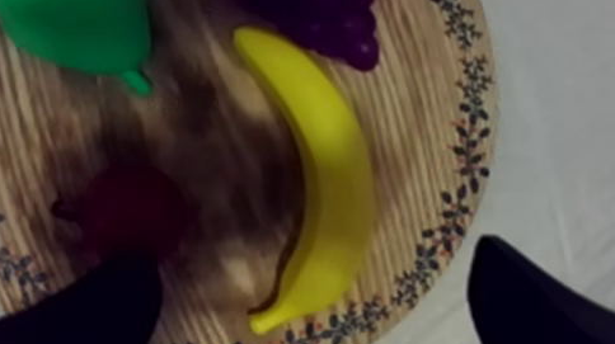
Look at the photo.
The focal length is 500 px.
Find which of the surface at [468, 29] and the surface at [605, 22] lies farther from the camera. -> the surface at [605, 22]
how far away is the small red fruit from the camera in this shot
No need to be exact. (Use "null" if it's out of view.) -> 187 millimeters
